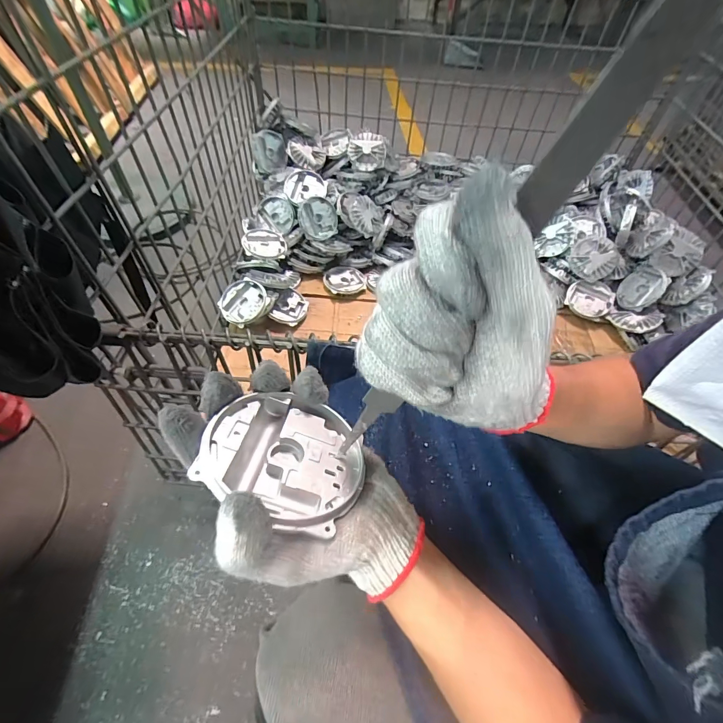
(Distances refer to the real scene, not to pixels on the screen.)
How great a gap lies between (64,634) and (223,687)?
0.30 metres

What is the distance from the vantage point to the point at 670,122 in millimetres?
1111

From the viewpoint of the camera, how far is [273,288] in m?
0.93

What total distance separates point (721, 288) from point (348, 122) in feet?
3.61

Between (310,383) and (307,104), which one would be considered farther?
(307,104)

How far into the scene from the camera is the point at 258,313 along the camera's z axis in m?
0.88

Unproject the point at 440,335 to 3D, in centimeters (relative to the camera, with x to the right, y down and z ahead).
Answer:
(3.8, -1.3, 18.5)

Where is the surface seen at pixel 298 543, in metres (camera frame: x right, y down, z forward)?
(-0.037, 0.107, 0.224)

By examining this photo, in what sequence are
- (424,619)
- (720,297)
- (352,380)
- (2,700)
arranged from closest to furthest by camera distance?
1. (424,619)
2. (352,380)
3. (2,700)
4. (720,297)

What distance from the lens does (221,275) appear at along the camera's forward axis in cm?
90.0

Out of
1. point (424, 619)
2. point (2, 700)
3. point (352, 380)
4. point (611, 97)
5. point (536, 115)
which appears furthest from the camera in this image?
point (536, 115)

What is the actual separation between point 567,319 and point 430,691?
3.022 feet

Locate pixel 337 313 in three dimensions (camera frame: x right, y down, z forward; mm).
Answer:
(-61, -123, 971)

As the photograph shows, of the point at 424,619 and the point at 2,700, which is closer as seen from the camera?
the point at 424,619

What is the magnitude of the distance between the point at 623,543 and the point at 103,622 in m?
0.84

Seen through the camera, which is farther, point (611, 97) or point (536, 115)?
point (536, 115)

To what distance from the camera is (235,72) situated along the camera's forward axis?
1.02 meters

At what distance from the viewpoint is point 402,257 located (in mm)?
1040

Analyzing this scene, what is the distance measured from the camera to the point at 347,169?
3.768 ft

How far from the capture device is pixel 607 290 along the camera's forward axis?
0.96 m

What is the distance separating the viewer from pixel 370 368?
20.9 centimetres

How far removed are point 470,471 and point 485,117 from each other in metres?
1.11

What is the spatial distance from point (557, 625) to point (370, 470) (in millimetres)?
211
